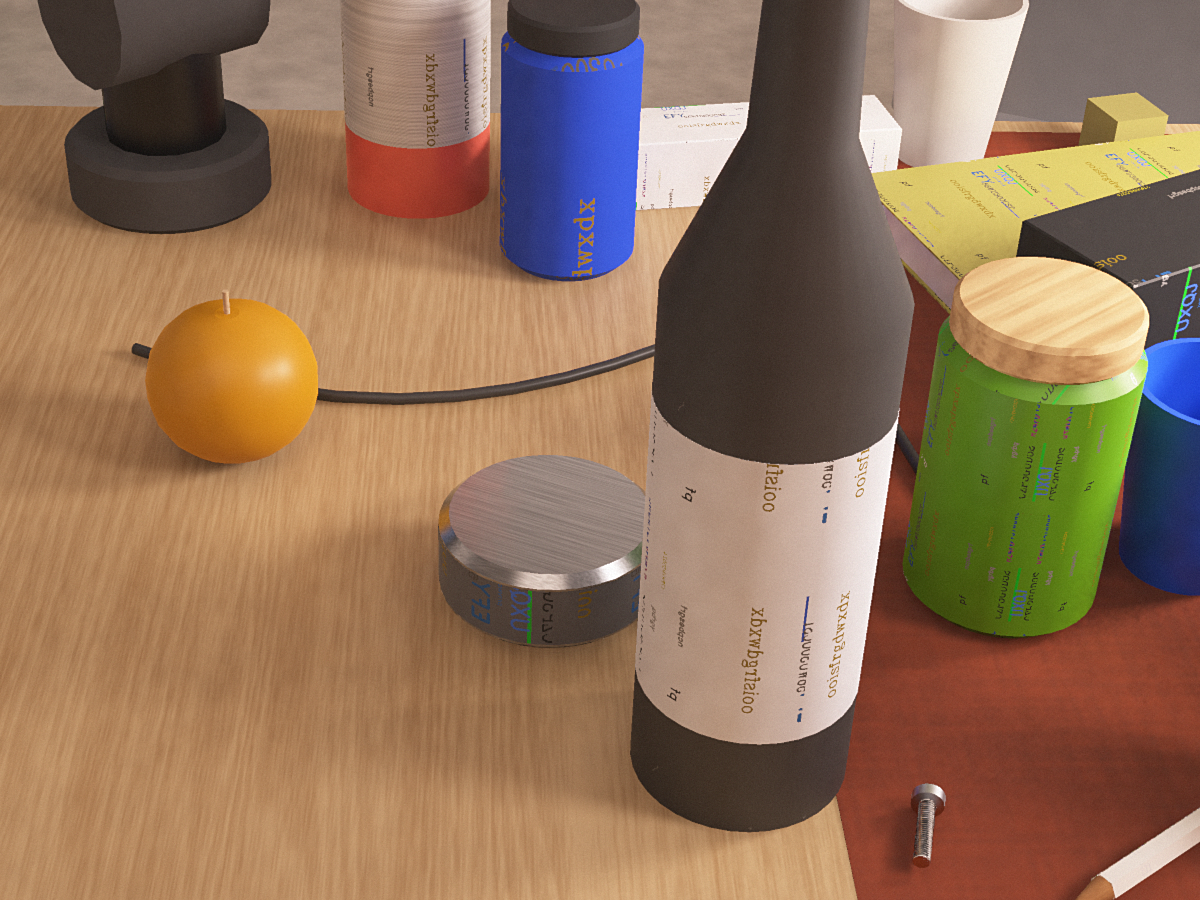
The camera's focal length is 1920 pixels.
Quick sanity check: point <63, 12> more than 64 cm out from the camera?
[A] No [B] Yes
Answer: [B] Yes
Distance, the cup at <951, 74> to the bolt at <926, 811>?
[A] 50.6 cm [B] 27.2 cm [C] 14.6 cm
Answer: [A] 50.6 cm
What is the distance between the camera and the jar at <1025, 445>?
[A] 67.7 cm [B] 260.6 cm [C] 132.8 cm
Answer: [A] 67.7 cm
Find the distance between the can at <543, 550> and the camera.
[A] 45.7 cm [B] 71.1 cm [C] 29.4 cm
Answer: [B] 71.1 cm
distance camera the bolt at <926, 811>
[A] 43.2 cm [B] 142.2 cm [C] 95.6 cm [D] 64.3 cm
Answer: [D] 64.3 cm
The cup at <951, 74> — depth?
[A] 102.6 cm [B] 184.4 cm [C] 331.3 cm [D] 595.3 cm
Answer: [A] 102.6 cm
